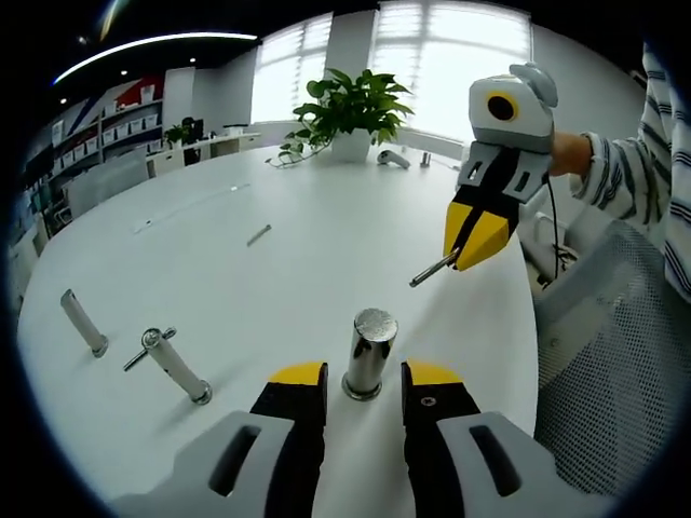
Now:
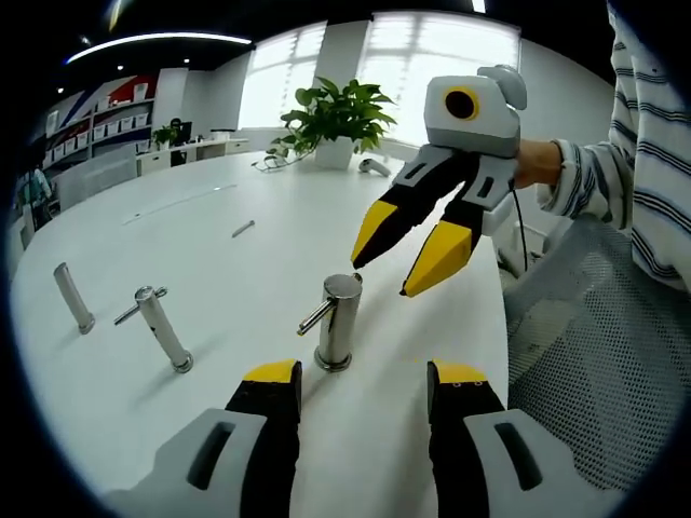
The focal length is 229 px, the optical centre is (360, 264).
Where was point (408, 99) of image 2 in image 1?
[423, 87]
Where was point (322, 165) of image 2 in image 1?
[338, 159]
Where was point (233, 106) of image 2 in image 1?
[244, 101]
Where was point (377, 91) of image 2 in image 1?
[391, 80]
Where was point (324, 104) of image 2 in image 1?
[337, 96]
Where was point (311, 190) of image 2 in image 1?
[329, 186]
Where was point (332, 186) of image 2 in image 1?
[351, 181]
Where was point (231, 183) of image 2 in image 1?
[246, 182]
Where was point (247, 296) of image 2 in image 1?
[266, 314]
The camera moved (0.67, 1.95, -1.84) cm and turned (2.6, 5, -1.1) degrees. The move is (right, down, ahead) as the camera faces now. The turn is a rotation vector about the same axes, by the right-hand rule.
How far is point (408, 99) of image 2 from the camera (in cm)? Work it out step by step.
Match in image 1: (423, 87)
Lens distortion: too large to triangulate
Estimated depth ≈ 189.9 cm
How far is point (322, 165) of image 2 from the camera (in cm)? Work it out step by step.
Match in image 1: (338, 159)
Lens distortion: too large to triangulate
Estimated depth ≈ 77.1 cm
